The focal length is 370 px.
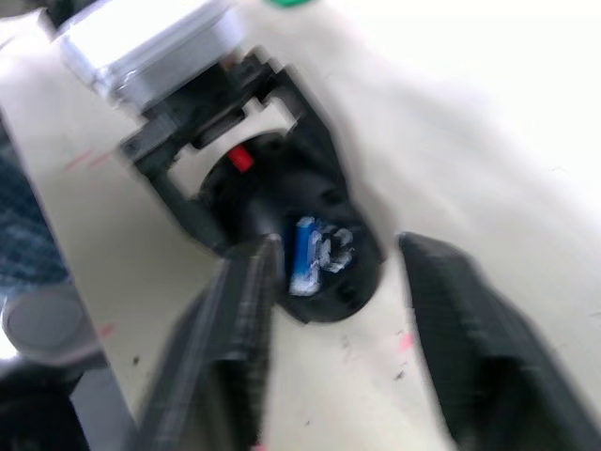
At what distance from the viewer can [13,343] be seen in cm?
31.2

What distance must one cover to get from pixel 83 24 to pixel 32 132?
0.214m

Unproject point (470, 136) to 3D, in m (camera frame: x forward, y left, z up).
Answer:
(0.197, -0.094, 0.045)

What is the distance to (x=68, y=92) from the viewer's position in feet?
0.897

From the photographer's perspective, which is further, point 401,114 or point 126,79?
point 401,114

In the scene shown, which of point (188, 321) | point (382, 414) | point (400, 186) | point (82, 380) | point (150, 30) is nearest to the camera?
point (188, 321)

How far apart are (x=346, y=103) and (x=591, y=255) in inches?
5.81

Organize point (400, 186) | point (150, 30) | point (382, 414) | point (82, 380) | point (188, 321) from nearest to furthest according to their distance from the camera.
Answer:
point (188, 321) < point (150, 30) < point (382, 414) < point (400, 186) < point (82, 380)

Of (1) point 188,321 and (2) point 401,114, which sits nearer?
(1) point 188,321

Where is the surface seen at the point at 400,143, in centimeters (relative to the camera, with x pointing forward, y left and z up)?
(20.4, -5.7, 4.3)

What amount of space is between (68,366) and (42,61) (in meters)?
0.263

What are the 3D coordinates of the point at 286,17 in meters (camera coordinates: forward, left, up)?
(0.257, 0.008, 0.143)

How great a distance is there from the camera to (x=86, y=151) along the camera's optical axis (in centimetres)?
24.8

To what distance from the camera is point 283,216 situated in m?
0.170

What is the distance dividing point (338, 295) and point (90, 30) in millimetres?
133

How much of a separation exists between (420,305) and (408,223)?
11.0 centimetres

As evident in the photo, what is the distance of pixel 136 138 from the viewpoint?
0.161 metres

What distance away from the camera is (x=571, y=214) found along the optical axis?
0.565ft

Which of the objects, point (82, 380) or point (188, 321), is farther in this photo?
point (82, 380)

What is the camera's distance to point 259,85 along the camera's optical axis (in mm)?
178

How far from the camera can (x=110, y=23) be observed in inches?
3.95

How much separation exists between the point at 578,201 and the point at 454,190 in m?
0.058

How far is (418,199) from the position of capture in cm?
19.1
